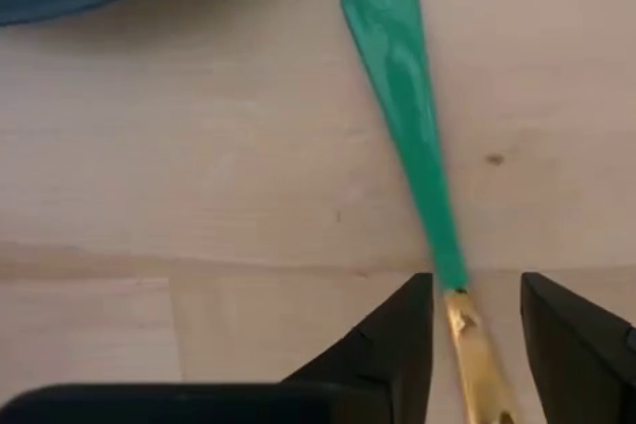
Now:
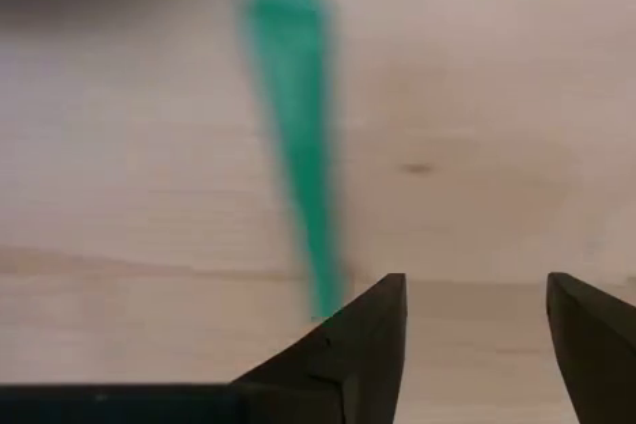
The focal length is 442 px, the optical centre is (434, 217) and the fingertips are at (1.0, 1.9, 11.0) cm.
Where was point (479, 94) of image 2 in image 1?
[553, 85]
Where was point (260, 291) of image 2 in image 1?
[348, 286]
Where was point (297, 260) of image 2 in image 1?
[388, 253]
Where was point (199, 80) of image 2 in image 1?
[295, 81]
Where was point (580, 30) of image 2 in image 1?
out of view
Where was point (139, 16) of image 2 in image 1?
[241, 23]
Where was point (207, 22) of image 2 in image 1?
[304, 23]
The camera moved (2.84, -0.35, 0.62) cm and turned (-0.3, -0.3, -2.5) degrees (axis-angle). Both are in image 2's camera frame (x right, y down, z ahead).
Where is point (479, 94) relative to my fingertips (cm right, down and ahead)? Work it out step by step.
Same point in image 1: (553, 85)
Lens distortion: small
Corrected for the turn = (553, 85) rotated by (0.3, 0.3, 2.5) degrees = (561, 88)
Parallax in x = 561 - 479 = 82 px
Pixels from centre = 561 - 434 = 127 px
Depth = (focal length * move right - pixels from centre * move ahead) / parallax = (442 * 2.84 - 127 * 0.62) / 82 = (1255.28 - 78.74) / 82 = 1176.54 / 82 = 14.3 cm
Right of the camera = (x - centre x) * depth / focal length = (479 - 434) * 14.3 / 442 = 1.5 cm
Down from the camera = (y - centre y) * depth / focal length = (94 - 217) * 14.3 / 442 = -4.0 cm
From the fingertips = (right, down, depth) - fingertips = (1.5, -4.0, 14.3) - (1.0, 1.9, 11.0) = (0.5, -5.9, 3.3) cm
If I closed now, would that point be between the fingertips? no
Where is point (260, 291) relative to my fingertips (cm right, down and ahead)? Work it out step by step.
Same point in image 1: (348, 286)
Lens distortion: small
Corrected for the turn = (348, 286) rotated by (0.3, 0.3, 2.5) degrees = (348, 280)
Parallax in x = 348 - 260 = 88 px
Pixels from centre = 348 - 434 = -86 px
Depth = (focal length * move right - pixels from centre * move ahead) / parallax = (442 * 2.84 - (-86) * 0.62) / 88 = (1255.28 - (-53.32)) / 88 = 1308.6 / 88 = 14.9 cm
Right of the camera = (x - centre x) * depth / focal length = (260 - 434) * 14.9 / 442 = -5.9 cm
Down from the camera = (y - centre y) * depth / focal length = (291 - 217) * 14.9 / 442 = 2.5 cm
From the fingertips = (right, down, depth) - fingertips = (-5.9, 2.5, 14.9) - (1.0, 1.9, 11.0) = (-6.9, 0.6, 3.9) cm
If I closed now, would that point be between the fingertips? no
